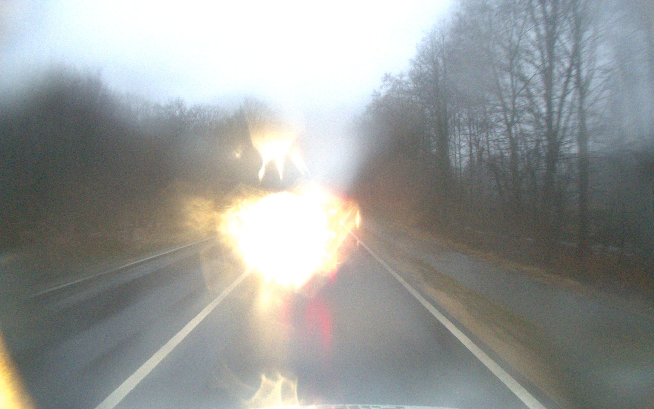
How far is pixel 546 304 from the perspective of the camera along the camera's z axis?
9533mm

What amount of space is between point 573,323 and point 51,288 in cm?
898

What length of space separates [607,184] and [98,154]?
26034 millimetres

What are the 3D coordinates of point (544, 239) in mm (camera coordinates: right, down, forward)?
(9417, 1610, 24368)

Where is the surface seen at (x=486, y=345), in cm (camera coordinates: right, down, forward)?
(188, 167, 669)

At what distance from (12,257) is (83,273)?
800 cm

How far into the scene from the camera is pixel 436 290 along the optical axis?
997 cm

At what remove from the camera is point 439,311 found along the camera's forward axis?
800 centimetres

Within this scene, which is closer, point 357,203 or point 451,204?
point 357,203

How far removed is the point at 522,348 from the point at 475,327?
1079mm

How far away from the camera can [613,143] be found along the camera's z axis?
18780mm

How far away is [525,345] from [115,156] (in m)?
29.0

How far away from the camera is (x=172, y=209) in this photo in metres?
42.3

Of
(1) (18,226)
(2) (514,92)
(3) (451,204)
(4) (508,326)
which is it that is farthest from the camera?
(3) (451,204)

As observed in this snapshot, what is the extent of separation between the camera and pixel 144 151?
3185 centimetres

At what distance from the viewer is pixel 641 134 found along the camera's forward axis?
65.5 ft

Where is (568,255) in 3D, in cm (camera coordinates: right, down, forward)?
(843, 185, 1965)

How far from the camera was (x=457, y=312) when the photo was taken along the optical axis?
8213 mm

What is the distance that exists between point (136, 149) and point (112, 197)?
4402 mm

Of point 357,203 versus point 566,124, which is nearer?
point 566,124

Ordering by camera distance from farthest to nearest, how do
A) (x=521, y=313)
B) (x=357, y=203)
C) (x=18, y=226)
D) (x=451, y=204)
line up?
(x=451, y=204), (x=357, y=203), (x=18, y=226), (x=521, y=313)

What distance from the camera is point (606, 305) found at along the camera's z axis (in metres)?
9.78
